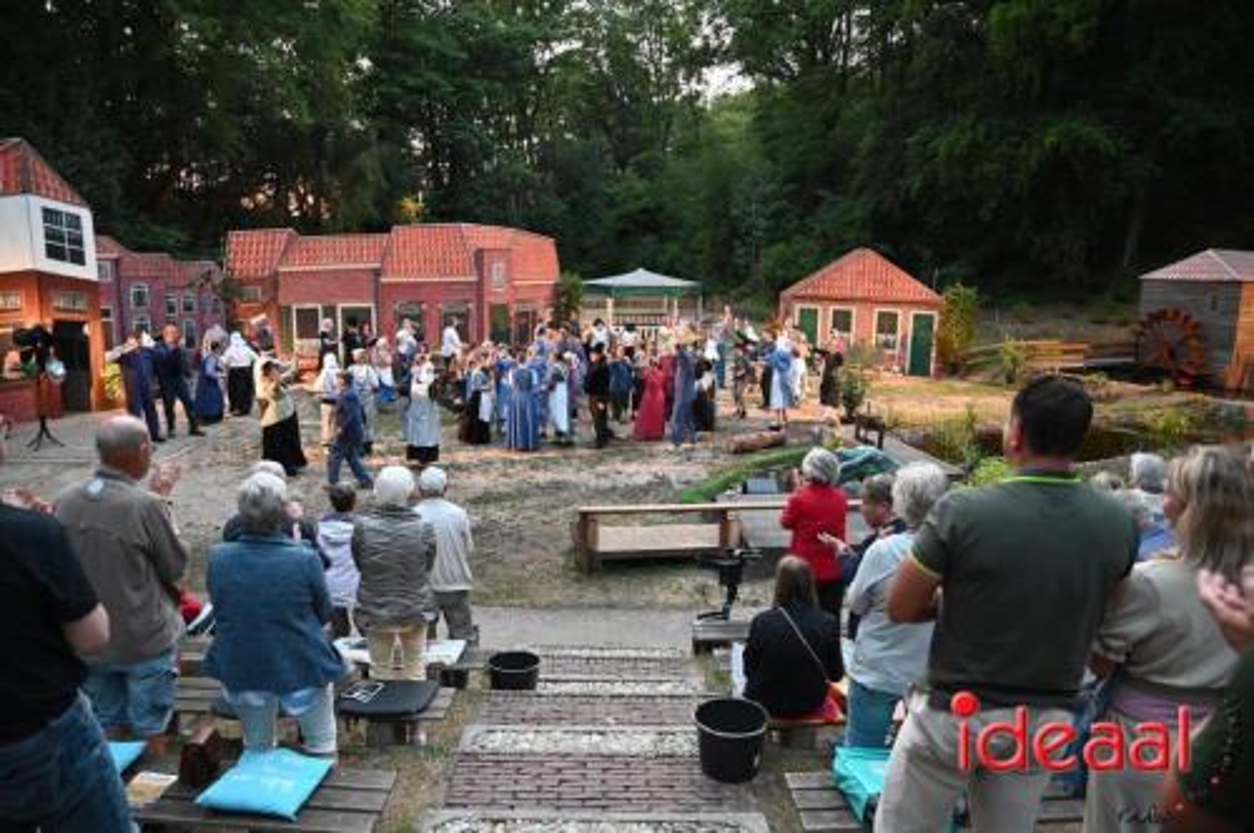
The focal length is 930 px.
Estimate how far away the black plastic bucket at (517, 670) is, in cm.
601.2
